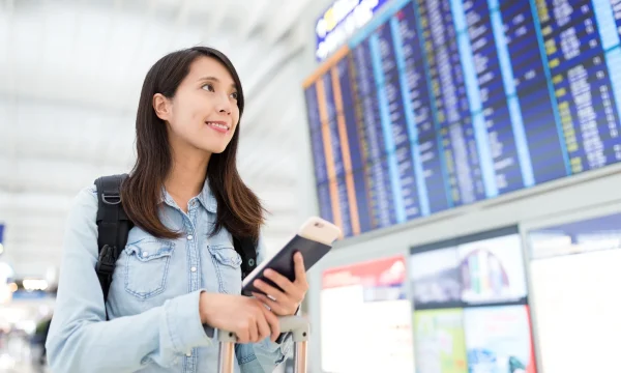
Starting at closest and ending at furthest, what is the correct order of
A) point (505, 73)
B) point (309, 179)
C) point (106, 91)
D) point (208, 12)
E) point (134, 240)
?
point (134, 240), point (505, 73), point (309, 179), point (208, 12), point (106, 91)

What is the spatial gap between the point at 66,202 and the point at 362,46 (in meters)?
11.2

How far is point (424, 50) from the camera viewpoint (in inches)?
116

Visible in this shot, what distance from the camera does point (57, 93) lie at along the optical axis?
704 cm

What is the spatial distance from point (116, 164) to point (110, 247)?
373 inches

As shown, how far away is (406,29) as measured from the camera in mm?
3105

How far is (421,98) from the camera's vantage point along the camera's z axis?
2.97 meters

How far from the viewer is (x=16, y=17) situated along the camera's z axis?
17.3 ft

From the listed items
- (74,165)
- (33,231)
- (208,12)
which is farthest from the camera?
(33,231)

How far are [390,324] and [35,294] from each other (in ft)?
66.4

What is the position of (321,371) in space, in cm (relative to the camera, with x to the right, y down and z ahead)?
(8, 140, 390)

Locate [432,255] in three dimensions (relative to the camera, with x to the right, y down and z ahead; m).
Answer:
(0.68, 0.39, 2.90)

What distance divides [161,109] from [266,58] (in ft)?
17.8

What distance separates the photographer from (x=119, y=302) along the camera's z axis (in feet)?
3.48

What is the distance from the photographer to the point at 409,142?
10.0ft

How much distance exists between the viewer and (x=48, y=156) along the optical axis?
9625 millimetres

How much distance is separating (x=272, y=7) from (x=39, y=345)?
24.2 ft

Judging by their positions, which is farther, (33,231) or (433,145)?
(33,231)

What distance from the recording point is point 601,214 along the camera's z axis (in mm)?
1999

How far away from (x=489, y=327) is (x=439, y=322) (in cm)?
37

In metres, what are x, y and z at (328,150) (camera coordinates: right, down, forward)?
(0.14, -0.27, 3.87)

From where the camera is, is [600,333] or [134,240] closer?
[134,240]
